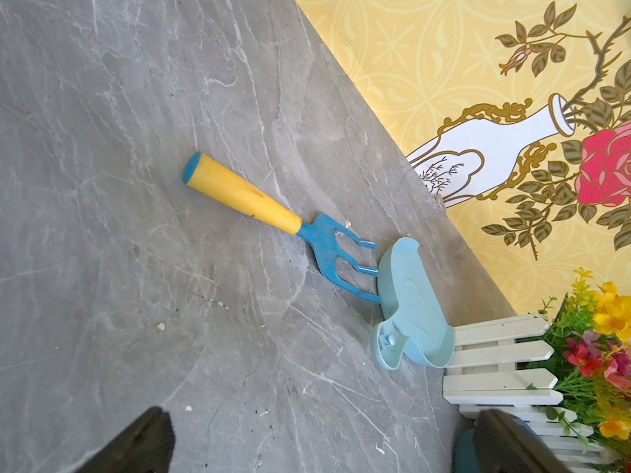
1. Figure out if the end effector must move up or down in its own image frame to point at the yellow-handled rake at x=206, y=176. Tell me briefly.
Up, in its own frame.
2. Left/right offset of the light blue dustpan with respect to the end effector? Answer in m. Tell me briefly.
0.115 metres to the right, more or less.
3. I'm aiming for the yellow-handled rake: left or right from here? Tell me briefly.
My answer: left.
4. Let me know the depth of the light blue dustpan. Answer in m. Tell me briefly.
It's about 0.402 metres away.
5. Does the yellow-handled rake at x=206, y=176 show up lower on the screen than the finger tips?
No.
